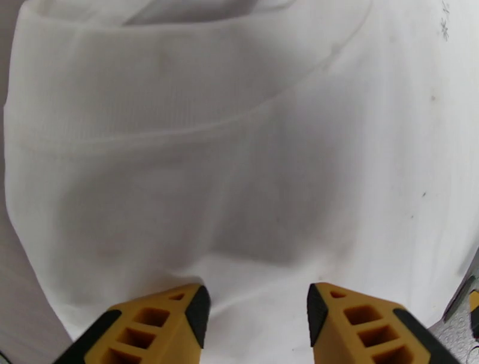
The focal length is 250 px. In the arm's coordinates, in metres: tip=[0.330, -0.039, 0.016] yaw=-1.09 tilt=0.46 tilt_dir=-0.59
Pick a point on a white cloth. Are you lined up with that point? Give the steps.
White cloth: at (263, 154)
Where the gripper would land: (246, 291)
Offset right in the picture ≈ 0.005 m
Offset up in the picture ≈ 0.056 m
Picture right, in the arm's axes = (cos(yaw), sin(yaw)) = (cos(-1.09), sin(-1.09)) = (0.462, -0.887)
Picture up, in the arm's axes = (-sin(yaw), cos(yaw)) = (0.887, 0.462)
Move = offset right * picture right + offset up * picture up = 0.005 * (0.462, -0.887) + 0.056 * (0.887, 0.462) = (0.052, 0.021) m
Goal = tip + move = (0.330, -0.039) + (0.052, 0.021) = (0.382, -0.018) m
Length of the move = sqrt(0.052^2 + 0.021^2) = 0.056 m
Lined up (within 0.02 m)? 0.056 >= 0.02, so no
